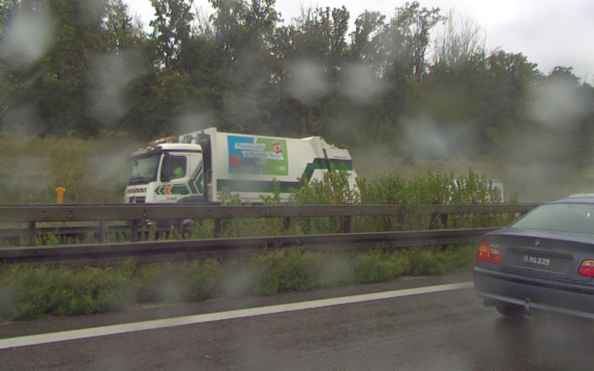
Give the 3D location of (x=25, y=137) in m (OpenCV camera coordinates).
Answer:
(-18.68, -3.18, 35.06)

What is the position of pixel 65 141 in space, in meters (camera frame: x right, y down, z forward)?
(-16.01, -2.93, 35.73)

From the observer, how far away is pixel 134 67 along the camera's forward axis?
168 ft

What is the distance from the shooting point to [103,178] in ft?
106

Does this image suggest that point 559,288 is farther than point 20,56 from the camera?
No

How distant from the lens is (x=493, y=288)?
5.58 meters

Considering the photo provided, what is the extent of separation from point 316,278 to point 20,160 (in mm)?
28430

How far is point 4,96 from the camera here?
4267 centimetres

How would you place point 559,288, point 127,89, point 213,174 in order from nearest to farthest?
point 559,288
point 213,174
point 127,89

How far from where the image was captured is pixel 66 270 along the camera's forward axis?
20.3 ft

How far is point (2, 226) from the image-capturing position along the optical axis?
8313mm

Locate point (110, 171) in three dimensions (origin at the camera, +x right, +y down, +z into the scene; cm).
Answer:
(-1183, -85, 3319)

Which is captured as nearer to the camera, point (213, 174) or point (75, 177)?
point (213, 174)

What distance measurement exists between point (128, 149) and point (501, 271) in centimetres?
3536

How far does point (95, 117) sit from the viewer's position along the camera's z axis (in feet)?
164

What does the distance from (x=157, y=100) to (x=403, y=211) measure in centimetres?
4502

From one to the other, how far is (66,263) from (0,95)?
4384 cm

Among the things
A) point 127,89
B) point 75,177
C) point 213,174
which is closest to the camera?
point 213,174

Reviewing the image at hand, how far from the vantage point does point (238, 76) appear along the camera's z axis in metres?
61.5

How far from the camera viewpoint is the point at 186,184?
17.6m

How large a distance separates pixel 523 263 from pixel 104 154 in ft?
112

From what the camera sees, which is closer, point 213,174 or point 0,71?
point 213,174

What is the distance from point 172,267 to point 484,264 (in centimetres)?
388
